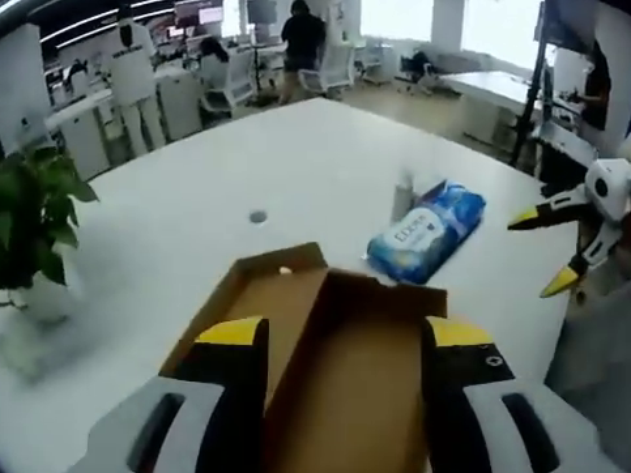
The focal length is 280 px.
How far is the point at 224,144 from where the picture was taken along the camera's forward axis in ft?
2.753

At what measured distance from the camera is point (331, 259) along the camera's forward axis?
47.7 cm

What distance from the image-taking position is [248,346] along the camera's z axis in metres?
0.089

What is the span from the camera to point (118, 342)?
0.342 metres

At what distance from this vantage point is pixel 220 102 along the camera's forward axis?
8.464ft

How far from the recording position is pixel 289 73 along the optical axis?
3032 millimetres

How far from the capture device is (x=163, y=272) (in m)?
0.455

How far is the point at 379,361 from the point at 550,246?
47.0 centimetres

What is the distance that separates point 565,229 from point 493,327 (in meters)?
0.398

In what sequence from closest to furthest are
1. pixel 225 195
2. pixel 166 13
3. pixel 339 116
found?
pixel 225 195 → pixel 339 116 → pixel 166 13

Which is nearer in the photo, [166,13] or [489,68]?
[489,68]

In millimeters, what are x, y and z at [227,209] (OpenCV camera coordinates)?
(-192, -55, 584)

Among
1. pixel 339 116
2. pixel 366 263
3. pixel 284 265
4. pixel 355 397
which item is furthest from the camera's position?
pixel 339 116

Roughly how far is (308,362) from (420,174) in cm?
54.3

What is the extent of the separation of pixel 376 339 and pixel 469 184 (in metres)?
0.499

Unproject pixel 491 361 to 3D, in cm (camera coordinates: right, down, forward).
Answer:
(5.5, 4.2, 6.9)

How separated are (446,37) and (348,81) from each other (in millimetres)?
2508

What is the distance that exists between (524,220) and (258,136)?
0.811m

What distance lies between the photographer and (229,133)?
0.907 m

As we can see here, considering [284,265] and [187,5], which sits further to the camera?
[187,5]

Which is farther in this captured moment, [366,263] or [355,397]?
[366,263]

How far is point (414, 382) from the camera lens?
0.307m

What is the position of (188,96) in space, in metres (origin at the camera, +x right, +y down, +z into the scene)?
(-1.442, -1.495, 2.548)
